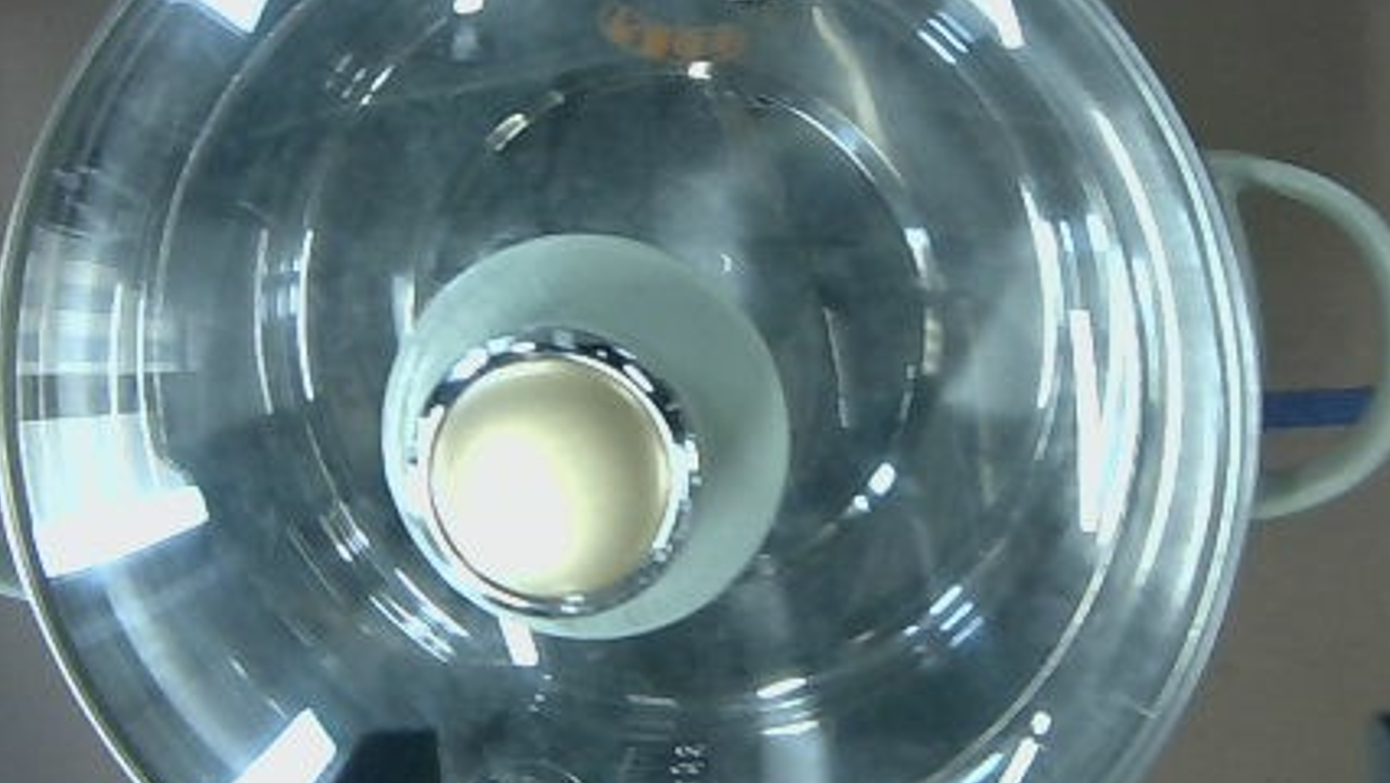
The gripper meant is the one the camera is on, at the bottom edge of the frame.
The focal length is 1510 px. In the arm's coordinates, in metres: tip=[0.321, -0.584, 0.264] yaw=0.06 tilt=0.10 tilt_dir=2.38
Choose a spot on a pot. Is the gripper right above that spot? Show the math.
Pot: pixel (621, 295)
Where the gripper would land: (891, 425)
Offset right in the picture ≈ -0.044 m
Offset up in the picture ≈ 0.042 m
Picture right, in the arm's axes = (cos(yaw), sin(yaw)) = (cos(0.06), sin(0.06)) = (0.998, 0.060)
Picture up, in the arm's axes = (-sin(yaw), cos(yaw)) = (-0.060, 0.998)
Move = offset right × picture right + offset up × picture up = -0.044 × (0.998, 0.060) + 0.042 × (-0.060, 0.998) = (-0.046, 0.039) m
Goal = tip + move = (0.321, -0.584) + (-0.046, 0.039) = (0.275, -0.545) m
Distance to move = √((-0.046)² + 0.039²) = 0.060 m
Lined up (within 0.02 m)? 0.060 ≥ 0.02, so no
